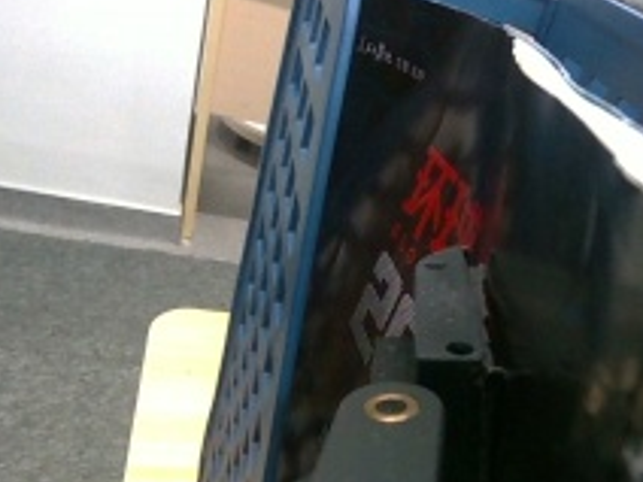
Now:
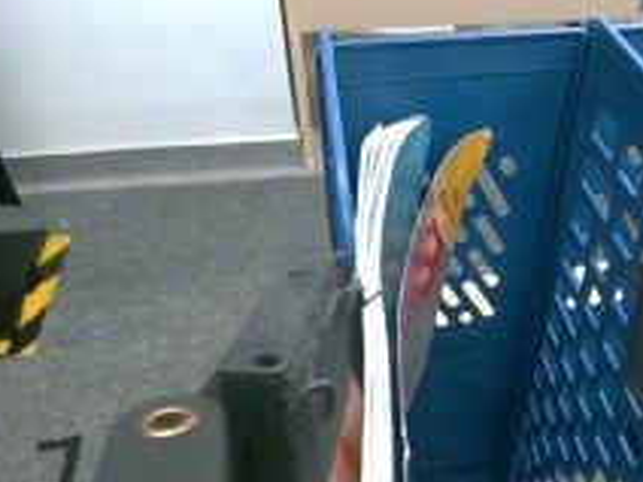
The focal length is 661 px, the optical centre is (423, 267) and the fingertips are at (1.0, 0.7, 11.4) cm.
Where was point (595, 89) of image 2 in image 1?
[560, 45]
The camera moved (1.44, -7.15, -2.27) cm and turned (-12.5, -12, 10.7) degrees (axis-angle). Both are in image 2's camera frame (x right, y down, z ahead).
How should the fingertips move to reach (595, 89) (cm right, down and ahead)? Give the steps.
Same point in image 1: (560, 45)
Lens distortion: small
With the camera's turn undone = (560, 45) rotated by (12.5, 12, -10.7) degrees = (670, -194)
Parallax in y = -194 − 89 = -283 px
Pixels from centre = -194 − 267 = -461 px
Depth = (focal length × move down − pixels from centre × move ahead) ÷ parallax = (661 × (-7.15) − (-461) × (-2.27)) ÷ (-283) = (-4726.15 − 1046.47) ÷ (-283) = -5772.62 ÷ (-283) = 20.4 cm
Right of the camera = (x − centre x) × depth ÷ focal length = (595 − 423) × 20.4 ÷ 661 = 5.3 cm
Down from the camera = (y − centre y) × depth ÷ focal length = (89 − 267) × 20.4 ÷ 661 = -5.5 cm
From the fingertips = (right, down, depth) − fingertips = (5.3, -5.5, 20.4) − (1.0, 0.7, 11.4) = (4.3, -6.2, 9.0) cm
Between the fingers? no
